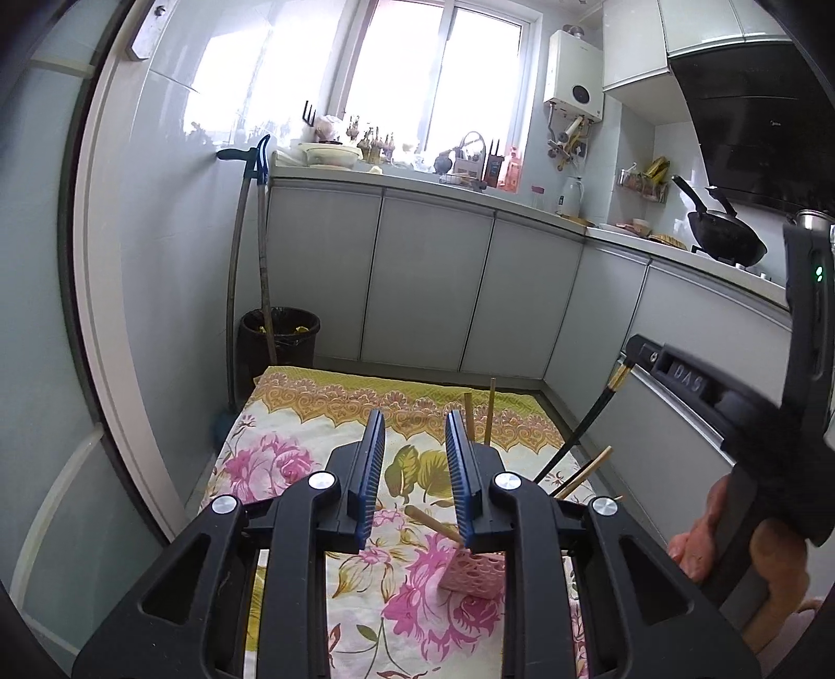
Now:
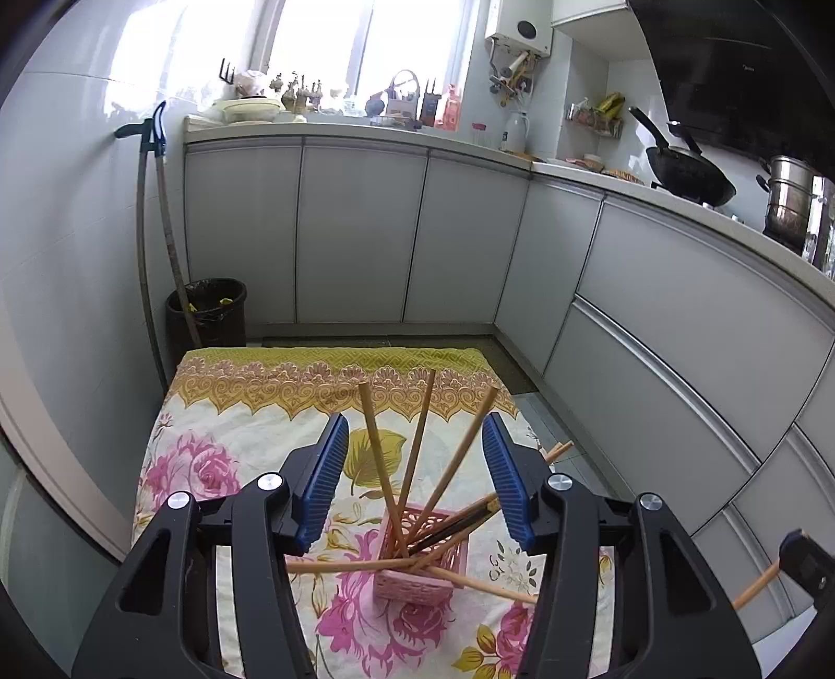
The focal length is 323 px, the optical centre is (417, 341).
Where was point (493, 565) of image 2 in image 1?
hidden
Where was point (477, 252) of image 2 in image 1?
[533, 310]
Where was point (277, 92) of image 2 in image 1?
[353, 139]
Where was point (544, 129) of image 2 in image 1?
[596, 194]
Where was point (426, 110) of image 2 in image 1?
[490, 171]
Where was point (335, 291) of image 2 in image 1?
[400, 335]
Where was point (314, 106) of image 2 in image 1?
[387, 157]
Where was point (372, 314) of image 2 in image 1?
[431, 361]
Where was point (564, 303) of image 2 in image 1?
[610, 361]
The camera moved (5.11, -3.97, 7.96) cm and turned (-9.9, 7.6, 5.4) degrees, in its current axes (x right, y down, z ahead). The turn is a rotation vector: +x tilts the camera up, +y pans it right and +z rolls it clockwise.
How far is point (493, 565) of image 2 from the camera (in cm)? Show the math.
In image 1: hidden, so can't triangulate
Estimated depth ≈ 30.1 cm
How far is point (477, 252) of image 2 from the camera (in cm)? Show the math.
In image 1: (533, 310)
Lens distortion: small
Corrected for the turn = (533, 310) rotated by (9.9, -7.6, -5.4) degrees = (484, 246)
Shift in x = 484 − 477 = 7 px, too small to triangulate
Estimated depth ≈ 116.7 cm
